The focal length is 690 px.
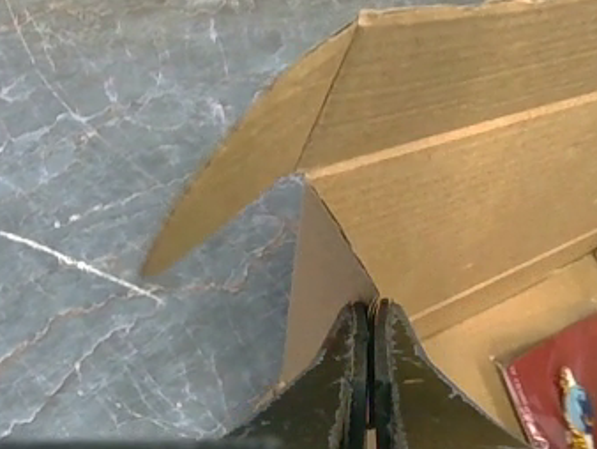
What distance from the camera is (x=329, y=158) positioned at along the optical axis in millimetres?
134

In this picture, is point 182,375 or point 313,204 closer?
point 313,204

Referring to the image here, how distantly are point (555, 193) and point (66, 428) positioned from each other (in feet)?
0.642

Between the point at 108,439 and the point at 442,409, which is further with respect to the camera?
the point at 108,439

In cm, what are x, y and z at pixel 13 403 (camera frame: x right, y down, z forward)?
(-10.5, 6.6, 26.9)

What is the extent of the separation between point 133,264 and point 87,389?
5.2 centimetres

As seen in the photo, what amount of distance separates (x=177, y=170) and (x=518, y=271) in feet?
0.491

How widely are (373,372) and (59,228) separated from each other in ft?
0.690

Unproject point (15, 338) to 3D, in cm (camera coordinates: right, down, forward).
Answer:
(-10.7, 4.3, 27.6)

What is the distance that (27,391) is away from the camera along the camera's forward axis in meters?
0.271

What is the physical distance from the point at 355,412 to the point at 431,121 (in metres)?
0.067

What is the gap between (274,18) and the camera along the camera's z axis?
0.338 meters

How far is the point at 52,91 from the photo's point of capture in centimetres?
31.1

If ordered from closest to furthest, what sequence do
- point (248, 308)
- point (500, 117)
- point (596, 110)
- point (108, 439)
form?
1. point (500, 117)
2. point (596, 110)
3. point (108, 439)
4. point (248, 308)

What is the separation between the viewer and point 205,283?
29.1 centimetres

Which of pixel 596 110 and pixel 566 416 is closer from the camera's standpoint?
pixel 596 110

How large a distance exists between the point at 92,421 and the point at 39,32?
17.0cm

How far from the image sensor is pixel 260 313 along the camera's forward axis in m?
0.290

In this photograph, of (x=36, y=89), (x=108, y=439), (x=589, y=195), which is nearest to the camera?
(x=589, y=195)

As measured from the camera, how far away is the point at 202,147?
1.020ft

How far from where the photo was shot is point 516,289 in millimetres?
280

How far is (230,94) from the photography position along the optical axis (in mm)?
321

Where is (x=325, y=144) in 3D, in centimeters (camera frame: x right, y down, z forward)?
(0.5, -1.5, 12.9)
